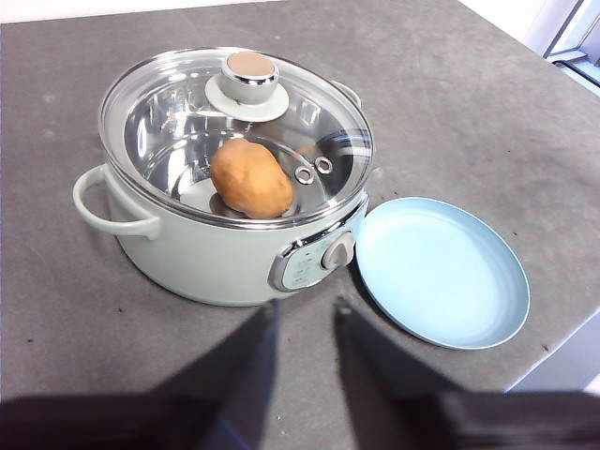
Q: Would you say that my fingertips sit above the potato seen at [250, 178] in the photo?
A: No.
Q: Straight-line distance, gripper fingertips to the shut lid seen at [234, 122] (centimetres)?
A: 26.0 cm, roughly.
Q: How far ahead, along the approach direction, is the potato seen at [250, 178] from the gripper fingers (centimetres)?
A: Around 26.6 cm forward.
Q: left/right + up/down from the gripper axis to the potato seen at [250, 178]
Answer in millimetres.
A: Move 52 mm to the left and 24 mm down.
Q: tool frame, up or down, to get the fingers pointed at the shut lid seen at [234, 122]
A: Move up.
